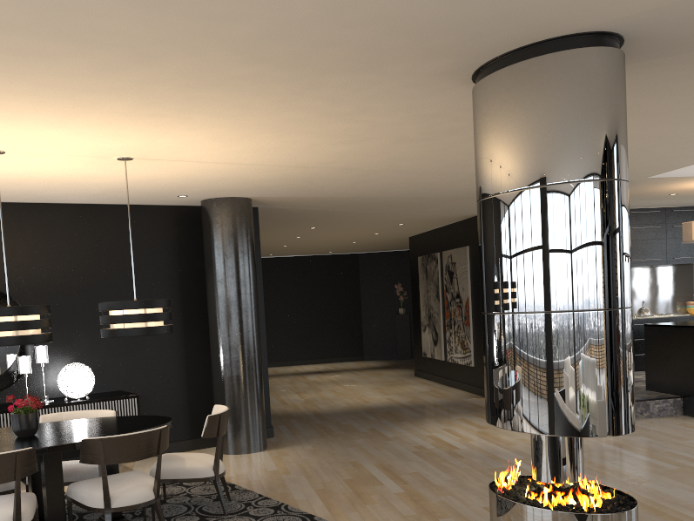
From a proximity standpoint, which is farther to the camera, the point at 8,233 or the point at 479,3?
the point at 8,233

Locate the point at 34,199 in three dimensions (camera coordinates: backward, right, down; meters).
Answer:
(-7.55, -3.06, -0.59)

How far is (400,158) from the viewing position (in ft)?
21.4

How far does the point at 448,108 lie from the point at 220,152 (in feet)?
5.91

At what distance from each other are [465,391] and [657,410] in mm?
3737

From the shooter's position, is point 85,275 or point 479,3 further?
point 85,275

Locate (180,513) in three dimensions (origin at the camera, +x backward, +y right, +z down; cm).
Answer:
(-572, -128, 194)

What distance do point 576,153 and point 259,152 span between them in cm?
285

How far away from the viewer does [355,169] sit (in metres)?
6.95

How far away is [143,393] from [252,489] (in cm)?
225

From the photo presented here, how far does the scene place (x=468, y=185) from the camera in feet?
27.6

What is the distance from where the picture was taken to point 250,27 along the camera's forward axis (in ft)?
10.8

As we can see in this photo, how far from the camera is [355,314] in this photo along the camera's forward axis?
19512 millimetres

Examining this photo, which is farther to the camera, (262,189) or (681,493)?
(262,189)

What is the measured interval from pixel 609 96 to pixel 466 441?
5255 millimetres

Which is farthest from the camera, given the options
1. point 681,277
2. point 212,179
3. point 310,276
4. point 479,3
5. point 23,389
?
point 310,276

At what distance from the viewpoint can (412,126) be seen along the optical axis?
5.36 m

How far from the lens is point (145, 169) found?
6.31 m

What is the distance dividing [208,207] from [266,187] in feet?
2.83

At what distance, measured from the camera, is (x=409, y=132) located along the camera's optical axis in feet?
18.2

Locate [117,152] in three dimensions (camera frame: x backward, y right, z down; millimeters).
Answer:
(-5565, -1641, -767)

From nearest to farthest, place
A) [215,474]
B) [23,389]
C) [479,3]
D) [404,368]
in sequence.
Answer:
[479,3]
[215,474]
[23,389]
[404,368]

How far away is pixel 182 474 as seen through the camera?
5.56 m
